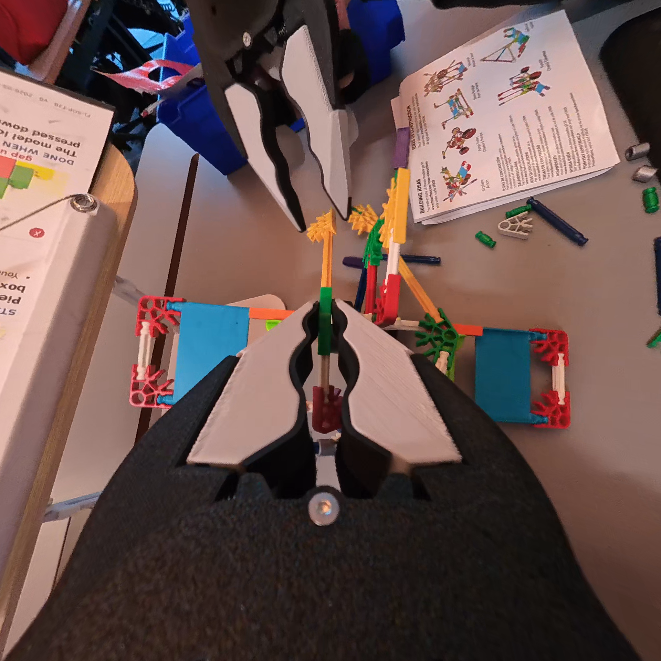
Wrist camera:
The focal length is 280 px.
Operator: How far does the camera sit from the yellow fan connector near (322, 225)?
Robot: 0.206 m.
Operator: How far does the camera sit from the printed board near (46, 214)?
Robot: 0.166 m.
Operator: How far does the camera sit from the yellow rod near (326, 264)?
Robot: 0.162 m.
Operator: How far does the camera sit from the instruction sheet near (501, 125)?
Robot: 0.245 m.
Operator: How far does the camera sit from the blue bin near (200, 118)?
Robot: 0.338 m.
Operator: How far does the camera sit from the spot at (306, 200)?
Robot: 0.337 m.
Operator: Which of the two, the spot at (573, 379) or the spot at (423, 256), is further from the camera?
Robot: The spot at (423, 256).
